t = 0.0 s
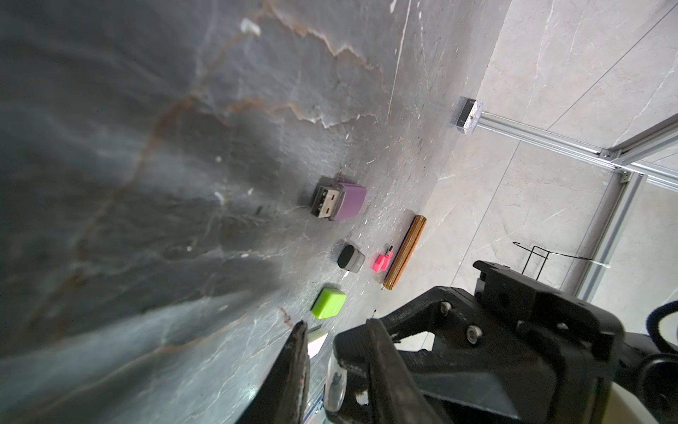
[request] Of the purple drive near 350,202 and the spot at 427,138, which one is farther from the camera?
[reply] The spot at 427,138.
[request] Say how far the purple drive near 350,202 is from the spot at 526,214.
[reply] Roughly 34.4 inches.
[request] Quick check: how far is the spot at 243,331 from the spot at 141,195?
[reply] About 2.9 inches.
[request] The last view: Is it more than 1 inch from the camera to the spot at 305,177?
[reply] yep
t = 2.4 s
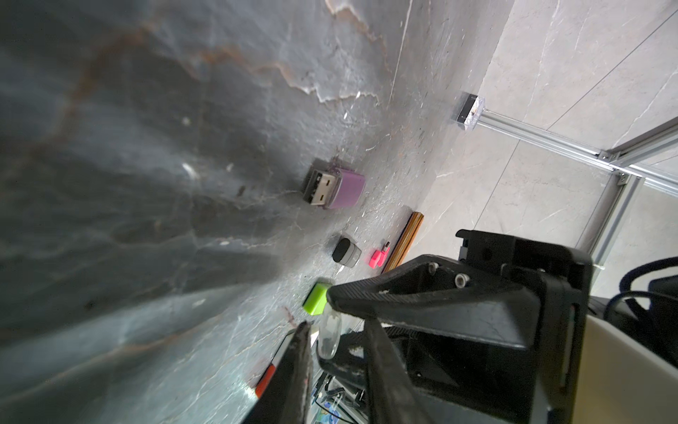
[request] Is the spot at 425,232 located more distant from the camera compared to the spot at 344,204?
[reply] yep
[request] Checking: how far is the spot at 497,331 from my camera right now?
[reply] Maybe 3.6 inches.
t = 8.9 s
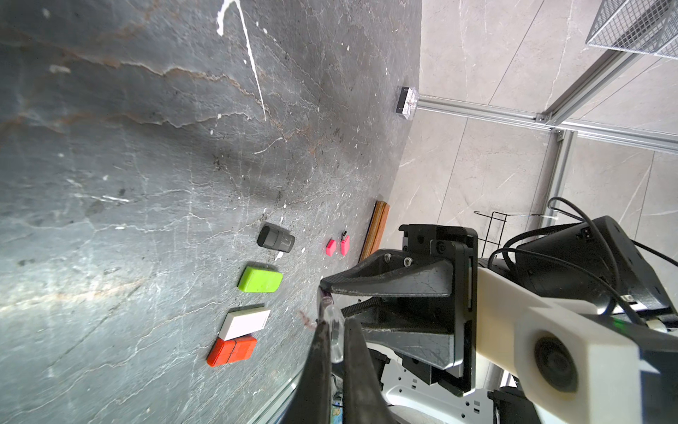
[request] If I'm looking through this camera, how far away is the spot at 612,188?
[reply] Roughly 27.5 inches.
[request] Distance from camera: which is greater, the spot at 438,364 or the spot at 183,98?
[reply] The spot at 438,364 is more distant.
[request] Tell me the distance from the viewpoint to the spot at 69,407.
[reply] Its depth is about 4.2 inches.
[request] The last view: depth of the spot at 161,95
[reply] The depth is 4.2 inches.
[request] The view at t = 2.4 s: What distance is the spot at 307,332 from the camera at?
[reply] The spot at 307,332 sits about 3.5 inches away.
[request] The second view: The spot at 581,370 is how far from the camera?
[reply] Looks like 3.7 inches.
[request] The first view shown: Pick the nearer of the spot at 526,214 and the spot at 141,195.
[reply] The nearer one is the spot at 141,195.
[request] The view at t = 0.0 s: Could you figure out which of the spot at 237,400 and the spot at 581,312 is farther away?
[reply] It's the spot at 237,400.
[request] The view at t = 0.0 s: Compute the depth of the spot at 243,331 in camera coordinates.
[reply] 3.8 inches or so.
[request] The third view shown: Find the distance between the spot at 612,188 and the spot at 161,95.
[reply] roughly 42.1 inches
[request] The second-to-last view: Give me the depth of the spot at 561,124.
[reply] Somewhere near 27.2 inches.
